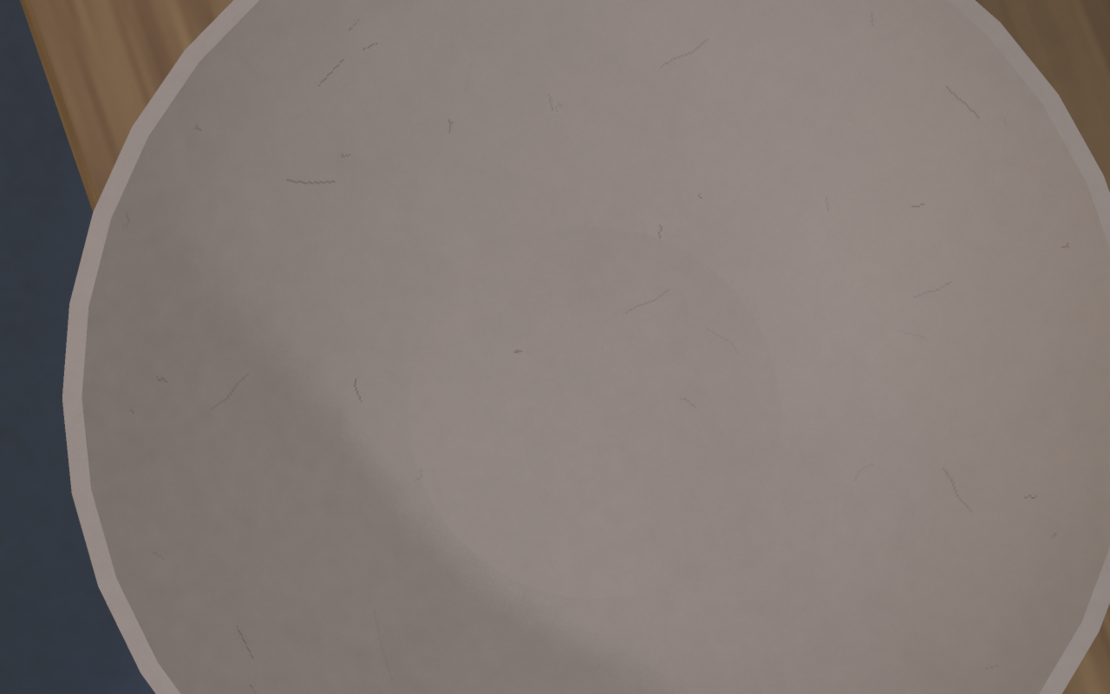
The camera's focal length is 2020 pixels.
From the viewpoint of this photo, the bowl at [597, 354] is 36.9 cm away.
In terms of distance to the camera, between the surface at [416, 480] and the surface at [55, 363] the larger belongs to the surface at [55, 363].
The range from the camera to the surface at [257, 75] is 33.4 cm.
